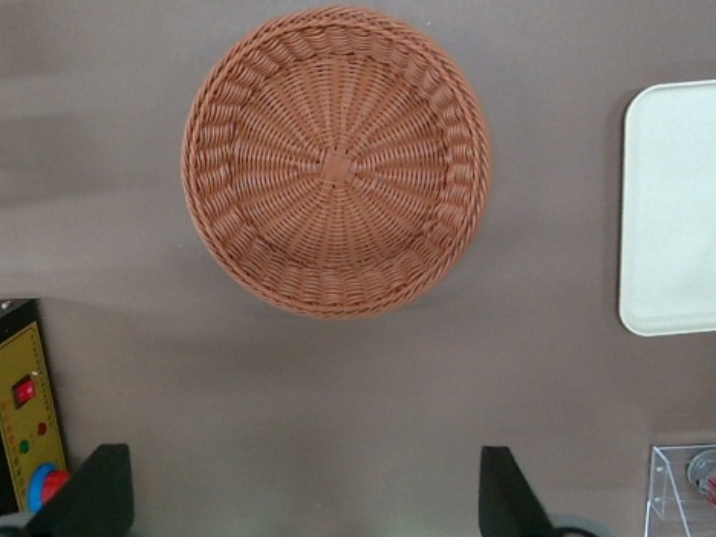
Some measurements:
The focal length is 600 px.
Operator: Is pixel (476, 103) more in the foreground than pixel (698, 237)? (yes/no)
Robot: yes
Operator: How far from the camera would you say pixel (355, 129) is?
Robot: about 59.1 cm
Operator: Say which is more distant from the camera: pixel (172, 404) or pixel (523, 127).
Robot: pixel (172, 404)
